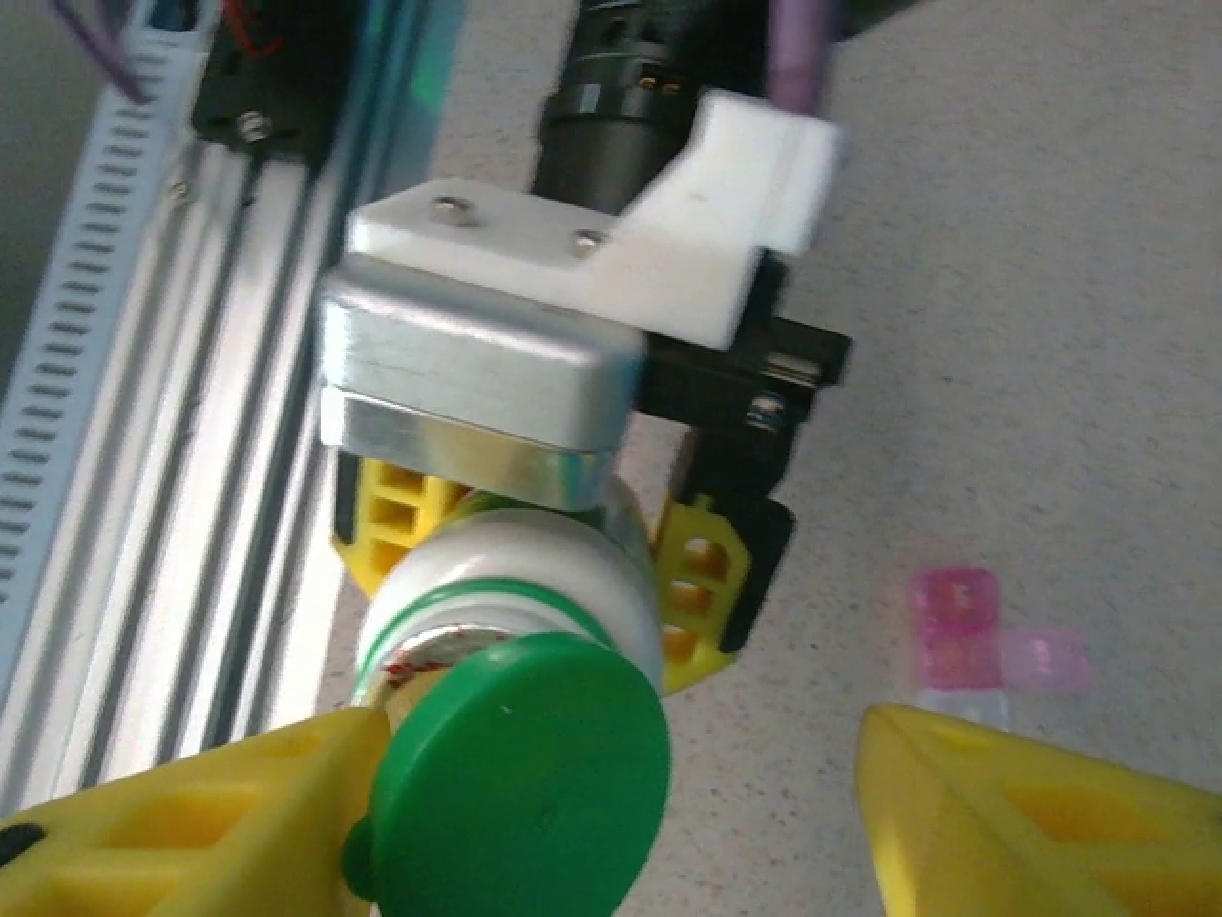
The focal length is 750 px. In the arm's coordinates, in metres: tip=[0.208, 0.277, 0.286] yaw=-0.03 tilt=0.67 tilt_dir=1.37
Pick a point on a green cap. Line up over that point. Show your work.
Green cap: pixel (524, 778)
Where the gripper would land: (624, 743)
Gap right in the image ≈ -0.013 m
Gap up in the image ≈ -0.001 m
Image right, in the arm's axes = (cos(yaw), sin(yaw)) = (cos(-0.03), sin(-0.03)) = (1.000, -0.030)
Image up, in the arm's axes = (-sin(yaw), cos(yaw)) = (0.030, 1.000)
Move = gap right × image right + gap up × image up = -0.013 × (1.000, -0.030) + (-0.001) × (0.030, 1.000) = (-0.013, -0.001) m
Goal = tip + move = (0.208, 0.277) + (-0.013, -0.001) = (0.195, 0.276) m
Length of the move = √((-0.013)² + (-0.001)²) = 0.013 m
Already lined up (within 0.02 m)? 0.013 < 0.02, so yes
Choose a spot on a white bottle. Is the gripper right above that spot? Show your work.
White bottle: pixel (506, 572)
Where the gripper would land: (624, 743)
Gap right in the image ≈ -0.016 m
Gap up in the image ≈ 0.023 m
Image right, in the arm's axes = (cos(yaw), sin(yaw)) = (cos(-0.03), sin(-0.03)) = (1.000, -0.030)
Image up, in the arm's axes = (-sin(yaw), cos(yaw)) = (0.030, 1.000)
Move = gap right × image right + gap up × image up = -0.016 × (1.000, -0.030) + 0.023 × (0.030, 1.000) = (-0.015, 0.023) m
Goal = tip + move = (0.208, 0.277) + (-0.015, 0.023) = (0.193, 0.300) m
Length of the move = √((-0.015)² + 0.023²) = 0.027 m
Lined up (within 0.02 m)? 0.027 ≥ 0.02, so no
